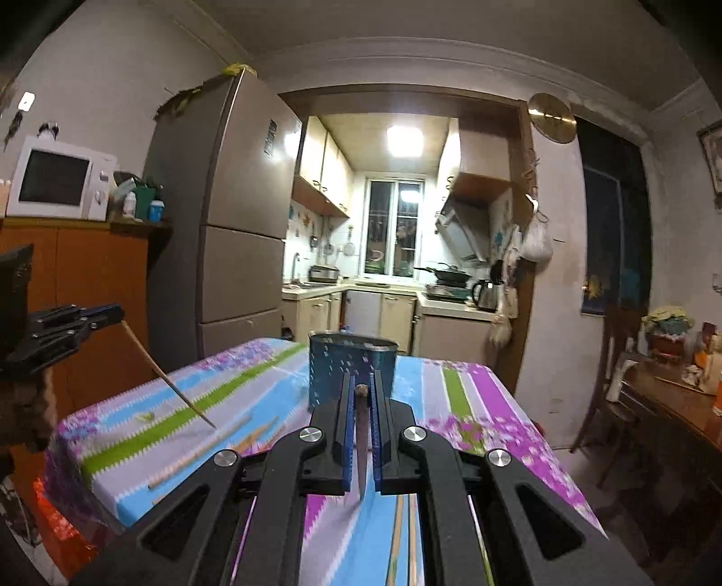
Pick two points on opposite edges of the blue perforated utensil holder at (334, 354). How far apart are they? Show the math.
True span: about 14.2 cm
Edge pixels: (309, 370), (393, 371)
Span in the image = sqrt((393 - 309)^2 + (371 - 370)^2) = 84 px
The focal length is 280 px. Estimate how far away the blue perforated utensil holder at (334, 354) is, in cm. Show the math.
Distance = focal length * true span / span in the image = 280 * 14.2 / 84 = 47.3 cm
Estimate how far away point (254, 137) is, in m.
0.944
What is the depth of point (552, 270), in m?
1.227
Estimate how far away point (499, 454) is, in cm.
6.5
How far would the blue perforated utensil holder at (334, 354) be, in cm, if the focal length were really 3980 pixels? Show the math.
Distance = focal length * true span / span in the image = 3980 * 14.2 / 84 = 672.8 cm
